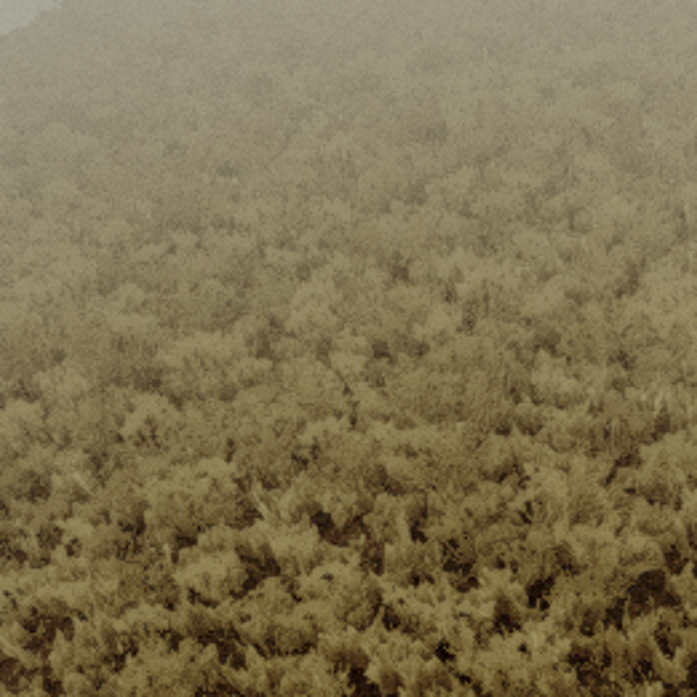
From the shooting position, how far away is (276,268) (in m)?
11.3

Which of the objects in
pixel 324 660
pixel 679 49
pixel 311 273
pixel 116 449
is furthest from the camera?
pixel 679 49

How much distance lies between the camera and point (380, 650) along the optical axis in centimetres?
552

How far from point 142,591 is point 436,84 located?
11929 mm

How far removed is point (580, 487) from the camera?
6472mm

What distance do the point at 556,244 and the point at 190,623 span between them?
643 centimetres

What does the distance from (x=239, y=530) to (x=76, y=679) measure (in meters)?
1.92

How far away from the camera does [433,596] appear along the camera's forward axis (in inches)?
219

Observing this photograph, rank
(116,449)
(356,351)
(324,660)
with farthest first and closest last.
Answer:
(356,351) > (116,449) > (324,660)

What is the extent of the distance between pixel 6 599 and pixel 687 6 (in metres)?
18.5

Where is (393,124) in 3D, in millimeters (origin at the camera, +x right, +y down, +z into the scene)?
(852, -3729, 15570)

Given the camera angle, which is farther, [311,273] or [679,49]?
[679,49]

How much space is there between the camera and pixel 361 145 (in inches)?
574

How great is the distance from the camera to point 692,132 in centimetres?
1221

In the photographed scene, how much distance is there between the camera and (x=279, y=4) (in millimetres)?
25170

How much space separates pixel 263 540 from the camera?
691cm

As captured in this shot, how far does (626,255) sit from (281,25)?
614 inches

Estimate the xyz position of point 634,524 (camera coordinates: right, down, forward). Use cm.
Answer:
(208, 128, 593)

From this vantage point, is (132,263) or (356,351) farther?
(132,263)

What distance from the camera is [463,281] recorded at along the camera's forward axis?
1007 cm

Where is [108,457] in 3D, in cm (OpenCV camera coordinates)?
(-231, 111, 844)

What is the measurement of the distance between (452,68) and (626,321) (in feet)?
35.0

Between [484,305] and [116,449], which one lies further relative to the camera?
[484,305]
